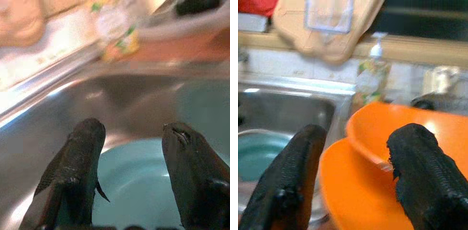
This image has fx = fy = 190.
Input: does the camera sit more than 300 mm from the spot at (362, 59)
Output: yes
Input: depth check: the spot at (254, 166) beyond the spot at (454, 61)?
Output: no
Input: Is the spot at (341, 62) further away from the camera than the spot at (424, 101)?
Output: yes
